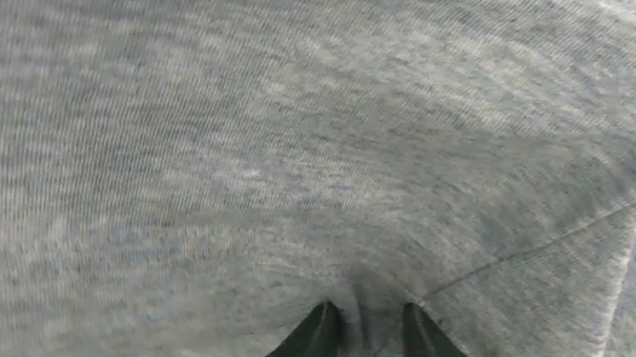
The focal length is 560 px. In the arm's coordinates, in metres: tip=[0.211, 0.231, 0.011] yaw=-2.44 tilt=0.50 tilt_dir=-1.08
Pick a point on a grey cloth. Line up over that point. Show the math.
Grey cloth: pixel (198, 120)
Spot straight below the gripper: (368, 317)
Offset right in the image ≈ -0.038 m
Offset up in the image ≈ 0.053 m
Image right, in the arm's axes = (cos(yaw), sin(yaw)) = (cos(-2.44), sin(-2.44)) = (-0.764, -0.645)
Image up, in the arm's axes = (-sin(yaw), cos(yaw)) = (0.645, -0.764)
Move = offset right · image right + offset up · image up = -0.038 · (-0.764, -0.645) + 0.053 · (0.645, -0.764) = (0.063, -0.016) m
Target = tip + move = (0.211, 0.231) + (0.063, -0.016) = (0.274, 0.215) m
Length of the move = √(0.063² + (-0.016)²) = 0.065 m
Lined up before moving (within 0.02 m)? 0.065 ≥ 0.02, so no
